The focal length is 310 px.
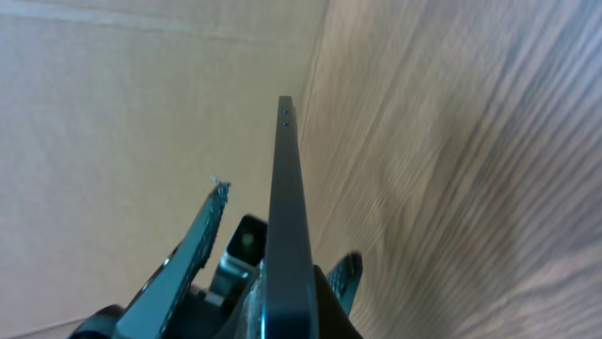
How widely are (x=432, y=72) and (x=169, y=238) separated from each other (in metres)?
0.536

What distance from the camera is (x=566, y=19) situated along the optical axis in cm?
19.8

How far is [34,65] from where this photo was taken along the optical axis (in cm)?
32.0

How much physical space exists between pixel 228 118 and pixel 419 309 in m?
0.362

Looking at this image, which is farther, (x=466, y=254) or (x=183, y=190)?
(x=183, y=190)

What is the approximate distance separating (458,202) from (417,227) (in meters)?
0.060

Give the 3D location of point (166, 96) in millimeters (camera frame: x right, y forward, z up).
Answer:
(-174, 405, 96)

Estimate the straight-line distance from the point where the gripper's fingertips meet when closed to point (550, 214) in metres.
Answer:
0.221

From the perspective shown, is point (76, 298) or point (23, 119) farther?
point (76, 298)

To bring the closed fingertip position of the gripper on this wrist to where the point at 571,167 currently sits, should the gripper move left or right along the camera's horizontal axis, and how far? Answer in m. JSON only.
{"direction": "right", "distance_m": 0.186}

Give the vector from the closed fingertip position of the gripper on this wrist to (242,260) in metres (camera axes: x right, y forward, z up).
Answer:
(-0.042, 0.137, -0.035)

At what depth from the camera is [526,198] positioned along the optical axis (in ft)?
0.760

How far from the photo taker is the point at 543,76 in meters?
0.212

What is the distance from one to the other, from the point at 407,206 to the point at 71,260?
55.7cm

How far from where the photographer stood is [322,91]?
454 millimetres

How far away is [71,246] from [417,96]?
56.9cm

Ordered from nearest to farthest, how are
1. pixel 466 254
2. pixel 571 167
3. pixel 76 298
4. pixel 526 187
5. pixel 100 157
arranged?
pixel 571 167 < pixel 526 187 < pixel 466 254 < pixel 100 157 < pixel 76 298

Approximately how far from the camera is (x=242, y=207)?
62.6 centimetres

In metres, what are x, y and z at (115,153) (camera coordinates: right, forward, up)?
(-0.257, 0.426, 0.022)

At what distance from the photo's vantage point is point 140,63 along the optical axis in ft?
1.194

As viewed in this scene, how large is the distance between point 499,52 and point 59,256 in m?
0.662

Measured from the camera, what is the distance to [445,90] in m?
0.279

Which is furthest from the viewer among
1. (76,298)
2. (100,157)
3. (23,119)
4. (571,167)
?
(76,298)

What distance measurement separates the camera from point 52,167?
40.0cm

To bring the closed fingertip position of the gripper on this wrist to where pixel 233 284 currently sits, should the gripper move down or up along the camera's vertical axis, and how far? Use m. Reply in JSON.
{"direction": "down", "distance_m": 0.046}

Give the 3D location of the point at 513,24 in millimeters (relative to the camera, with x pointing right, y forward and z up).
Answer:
(160, 224, 107)

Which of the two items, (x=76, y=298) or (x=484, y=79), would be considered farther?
(x=76, y=298)
